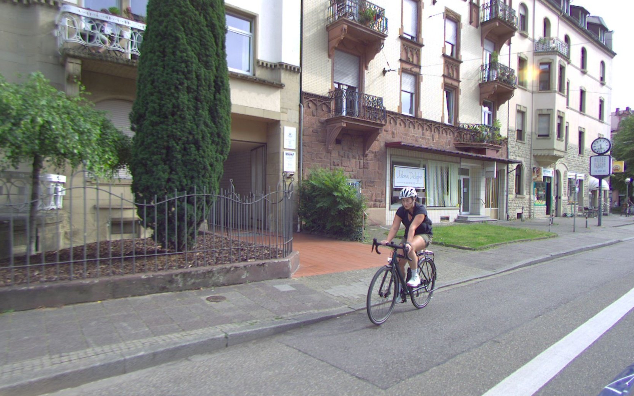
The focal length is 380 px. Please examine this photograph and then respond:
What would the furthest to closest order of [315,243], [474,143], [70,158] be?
[474,143], [315,243], [70,158]

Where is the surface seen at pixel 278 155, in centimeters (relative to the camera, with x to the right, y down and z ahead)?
(-136, -145, 1346)

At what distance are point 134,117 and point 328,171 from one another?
23.7ft

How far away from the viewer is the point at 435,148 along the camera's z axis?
58.8 ft

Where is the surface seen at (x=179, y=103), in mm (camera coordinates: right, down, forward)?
(-2153, -1421, 5917)

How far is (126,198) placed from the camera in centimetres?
512

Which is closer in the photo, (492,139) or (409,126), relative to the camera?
(409,126)

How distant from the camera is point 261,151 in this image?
14.1 metres

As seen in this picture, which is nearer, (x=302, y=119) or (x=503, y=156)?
(x=302, y=119)

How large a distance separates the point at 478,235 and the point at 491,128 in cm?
1074

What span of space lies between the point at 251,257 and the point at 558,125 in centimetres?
2689

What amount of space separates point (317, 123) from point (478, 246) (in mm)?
7247

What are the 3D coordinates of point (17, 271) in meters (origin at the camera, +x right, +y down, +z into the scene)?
(-4.12, 0.98, 5.16)

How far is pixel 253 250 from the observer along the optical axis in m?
7.28

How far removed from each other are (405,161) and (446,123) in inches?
111

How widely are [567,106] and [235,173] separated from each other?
27.2 m

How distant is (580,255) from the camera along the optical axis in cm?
1091

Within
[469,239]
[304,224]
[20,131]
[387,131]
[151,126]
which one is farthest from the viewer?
[387,131]

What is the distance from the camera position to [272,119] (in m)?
13.7

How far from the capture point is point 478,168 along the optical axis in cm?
2250

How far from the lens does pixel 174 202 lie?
5978 millimetres

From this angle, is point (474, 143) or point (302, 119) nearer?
point (302, 119)

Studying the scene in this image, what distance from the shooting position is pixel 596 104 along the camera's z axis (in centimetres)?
3410
